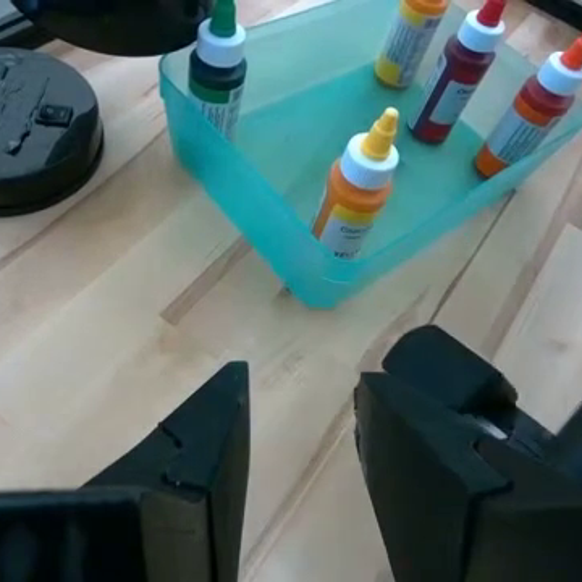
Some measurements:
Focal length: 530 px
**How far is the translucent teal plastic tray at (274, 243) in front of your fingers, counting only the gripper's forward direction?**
20.8 cm

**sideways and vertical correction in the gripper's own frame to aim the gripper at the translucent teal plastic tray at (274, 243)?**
0.4 cm to the left, 2.2 cm down

